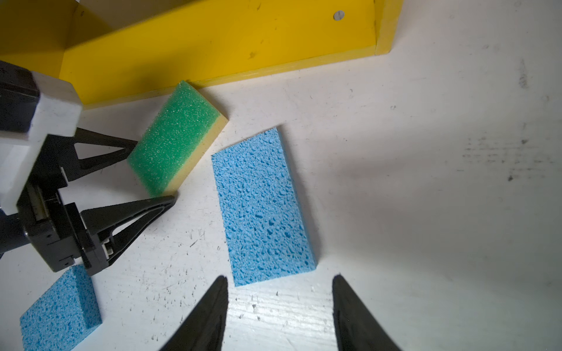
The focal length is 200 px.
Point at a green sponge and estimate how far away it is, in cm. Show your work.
Position in the image: (184, 129)
Endpoints: (143, 184), (205, 99)
Apparent span = sqrt((205 - 143)^2 + (184 - 99)^2) = 105 px
True span: about 11.7 cm
Distance from the camera = focal length * true span / apparent span = 200 * 11.7 / 105 = 22.3 cm
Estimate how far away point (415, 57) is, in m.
0.166
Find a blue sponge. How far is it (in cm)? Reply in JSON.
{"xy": [270, 251], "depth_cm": 16.8}
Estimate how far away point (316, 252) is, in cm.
16.9
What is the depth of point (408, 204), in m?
0.152
